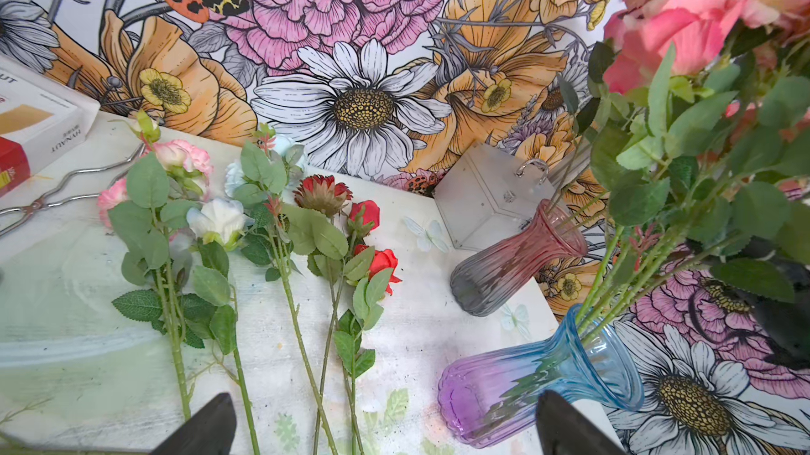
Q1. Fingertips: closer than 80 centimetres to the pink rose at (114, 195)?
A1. yes

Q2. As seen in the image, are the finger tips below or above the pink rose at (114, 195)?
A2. below

